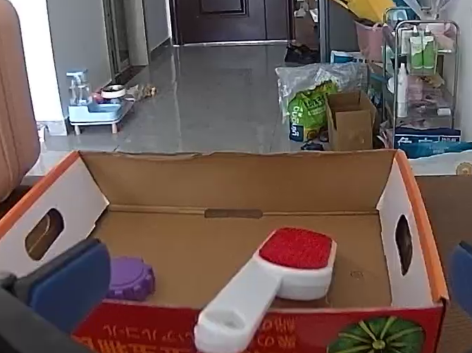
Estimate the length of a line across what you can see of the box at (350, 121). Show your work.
True size ≈ 21.1 cm
Endpoints: (327, 122), (376, 120)
Apparent size = √((376 − 327)² + (122 − 120)²) = 49 px
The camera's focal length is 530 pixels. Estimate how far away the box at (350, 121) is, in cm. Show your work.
Distance from the camera = focal length × true size / apparent size = 530 × 21.1 / 49 = 228.2 cm
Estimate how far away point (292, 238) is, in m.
0.385
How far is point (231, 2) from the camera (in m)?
4.700
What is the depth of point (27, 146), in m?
0.566
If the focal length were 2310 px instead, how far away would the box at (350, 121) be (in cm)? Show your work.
Distance from the camera = focal length × true size / apparent size = 2310 × 21.1 / 49 = 994.7 cm
